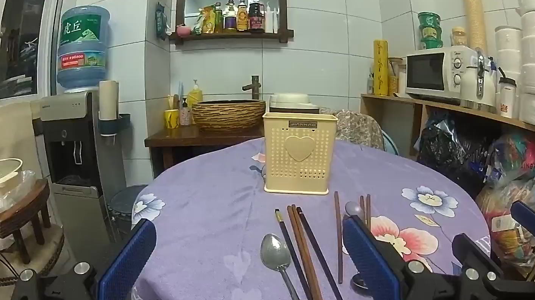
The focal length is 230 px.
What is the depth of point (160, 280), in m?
0.230
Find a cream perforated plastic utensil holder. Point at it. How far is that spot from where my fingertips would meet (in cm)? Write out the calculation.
Where the fingertips would meet: at (248, 213), depth ≈ 13.1 cm
Cream perforated plastic utensil holder: at (300, 142), depth ≈ 42.8 cm
Forward = object depth − fingertip depth = 42.8 − 13.1 = 29.7 cm
Right of the fingertips ≈ 9.6 cm
Down from the fingertips ≈ -5.4 cm
Distance = √(forward² + right² + down²) = √(29.7² + 9.6² + (-5.4)²) = 31.7 cm
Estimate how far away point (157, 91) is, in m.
1.178
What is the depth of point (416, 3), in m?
0.933
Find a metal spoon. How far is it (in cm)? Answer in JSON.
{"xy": [274, 251], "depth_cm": 26.6}
